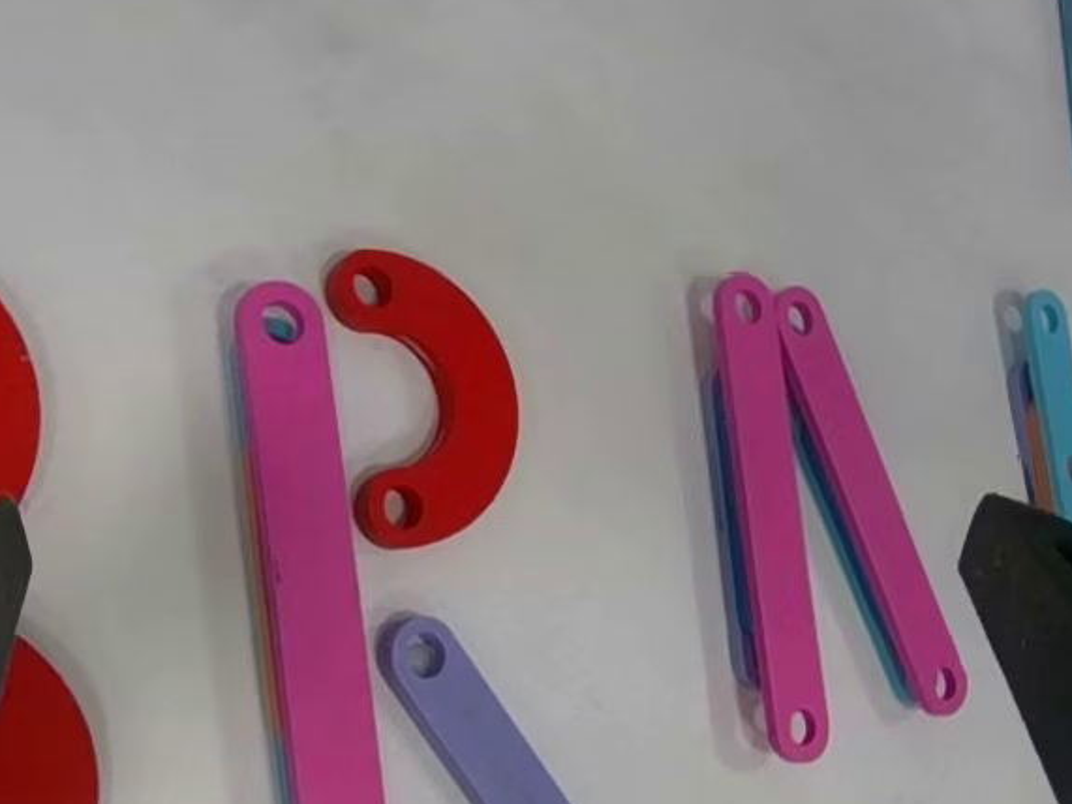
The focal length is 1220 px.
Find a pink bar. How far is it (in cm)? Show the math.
Position in the image: (290, 389)
Endpoints: (265, 597), (358, 586)
Apparent span = sqrt((358 - 265)**2 + (597 - 586)**2) = 94 px
True span ~ 2.0 cm
Distance from the camera = focal length * true span / apparent span = 1220 * 2.0 / 94 = 26.0 cm
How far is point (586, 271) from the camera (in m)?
0.32
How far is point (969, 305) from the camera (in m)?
0.39
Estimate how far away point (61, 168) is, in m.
0.25
